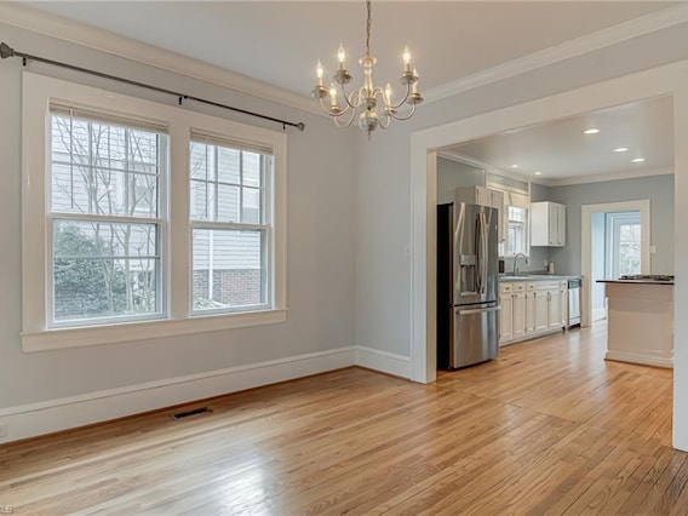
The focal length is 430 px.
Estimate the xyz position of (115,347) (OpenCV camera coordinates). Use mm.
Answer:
(-1729, 674, 3280)

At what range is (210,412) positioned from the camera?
347 cm

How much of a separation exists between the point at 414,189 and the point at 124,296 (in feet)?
9.14

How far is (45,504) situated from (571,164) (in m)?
7.31

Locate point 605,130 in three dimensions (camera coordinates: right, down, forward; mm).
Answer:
(3023, -1479, 4946)

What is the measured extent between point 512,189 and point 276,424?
5874 mm

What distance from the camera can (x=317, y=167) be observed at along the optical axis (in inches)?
181

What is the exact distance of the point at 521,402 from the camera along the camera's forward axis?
147 inches

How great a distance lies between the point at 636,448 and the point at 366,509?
193 cm

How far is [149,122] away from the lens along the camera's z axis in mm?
3450

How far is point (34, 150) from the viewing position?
2.93 m

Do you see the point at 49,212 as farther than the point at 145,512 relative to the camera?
Yes

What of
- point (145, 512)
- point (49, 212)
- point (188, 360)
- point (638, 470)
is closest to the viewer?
point (145, 512)

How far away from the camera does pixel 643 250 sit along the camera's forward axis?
7324 mm

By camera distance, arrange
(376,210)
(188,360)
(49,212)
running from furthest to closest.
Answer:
(376,210)
(188,360)
(49,212)

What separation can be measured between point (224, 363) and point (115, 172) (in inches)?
72.7

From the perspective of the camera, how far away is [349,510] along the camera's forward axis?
2.11m

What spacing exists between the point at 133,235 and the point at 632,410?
430cm

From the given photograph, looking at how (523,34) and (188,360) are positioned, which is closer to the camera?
(523,34)

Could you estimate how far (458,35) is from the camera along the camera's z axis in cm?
306

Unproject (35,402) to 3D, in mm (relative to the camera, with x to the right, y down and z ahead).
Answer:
(-2088, 981, 2940)

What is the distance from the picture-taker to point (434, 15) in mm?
2798

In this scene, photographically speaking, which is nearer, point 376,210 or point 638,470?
point 638,470
